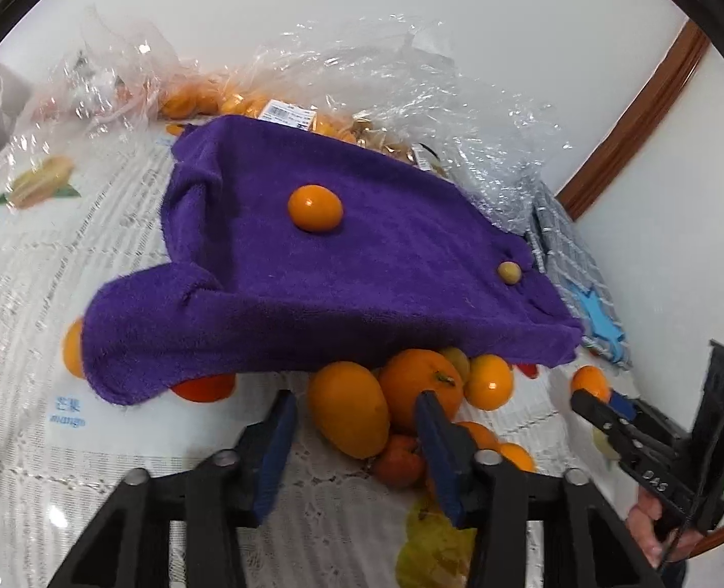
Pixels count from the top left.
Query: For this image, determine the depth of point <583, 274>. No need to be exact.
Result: 44 cm
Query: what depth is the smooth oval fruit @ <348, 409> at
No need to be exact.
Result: 11 cm
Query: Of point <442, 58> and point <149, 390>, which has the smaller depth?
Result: point <149, 390>
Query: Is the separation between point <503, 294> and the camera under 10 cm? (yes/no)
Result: no
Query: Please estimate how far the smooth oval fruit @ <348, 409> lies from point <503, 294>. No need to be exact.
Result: 21 cm
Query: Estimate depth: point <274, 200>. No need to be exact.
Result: 22 cm
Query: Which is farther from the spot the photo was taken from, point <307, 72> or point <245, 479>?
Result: point <307, 72>
